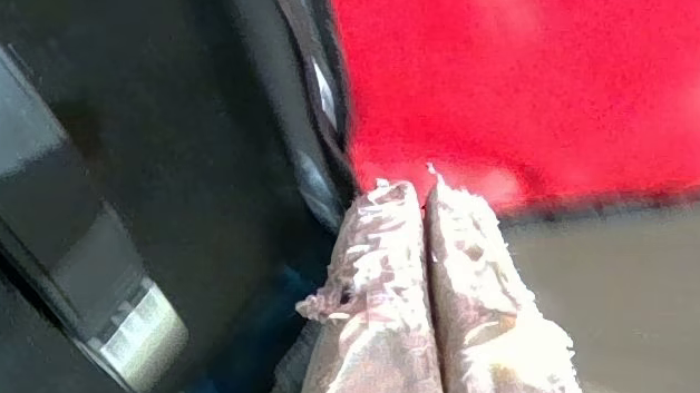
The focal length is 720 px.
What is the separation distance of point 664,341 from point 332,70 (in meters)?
0.28

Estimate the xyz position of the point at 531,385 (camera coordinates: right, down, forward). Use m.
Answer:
(0.022, 0.023, 0.086)

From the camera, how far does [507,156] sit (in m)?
0.28

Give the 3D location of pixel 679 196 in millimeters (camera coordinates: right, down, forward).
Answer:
(133, 0, 287)

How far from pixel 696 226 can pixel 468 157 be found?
0.14 meters

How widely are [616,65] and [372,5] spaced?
0.09 meters

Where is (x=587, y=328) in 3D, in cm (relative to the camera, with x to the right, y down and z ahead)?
(15.1, 8.4, 44.9)

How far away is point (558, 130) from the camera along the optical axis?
0.874ft

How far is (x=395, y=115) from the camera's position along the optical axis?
0.27 metres

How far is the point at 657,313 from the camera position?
1.322 feet

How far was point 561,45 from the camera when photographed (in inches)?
9.58

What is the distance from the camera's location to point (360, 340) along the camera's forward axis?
0.09 m

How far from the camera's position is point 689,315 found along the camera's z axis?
38.8cm

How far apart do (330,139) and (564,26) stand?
89 millimetres

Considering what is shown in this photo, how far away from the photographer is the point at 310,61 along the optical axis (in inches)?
9.67

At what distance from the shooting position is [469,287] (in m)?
0.10
